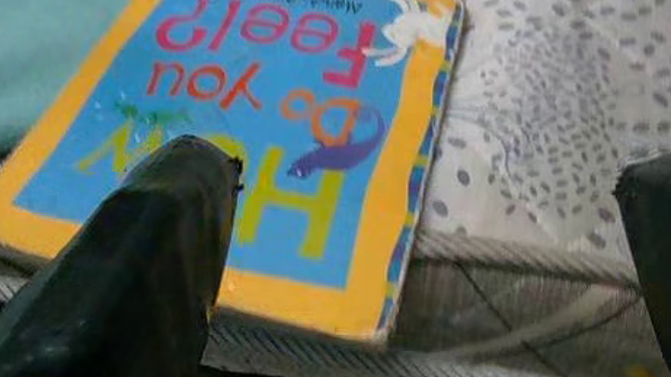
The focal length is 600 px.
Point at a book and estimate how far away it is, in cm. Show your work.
Location: (313, 74)
Endpoints: (64, 89), (426, 173)
Span in pixels = √((426 − 64)² + (173 − 89)²) = 372 px
Physical span ≈ 16.3 cm
Depth = focal length × physical span ÷ span in pixels = 600 × 16.3 ÷ 372 = 26.3 cm
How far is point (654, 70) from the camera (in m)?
0.29
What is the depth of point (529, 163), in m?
0.26
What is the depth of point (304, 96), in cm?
26.7
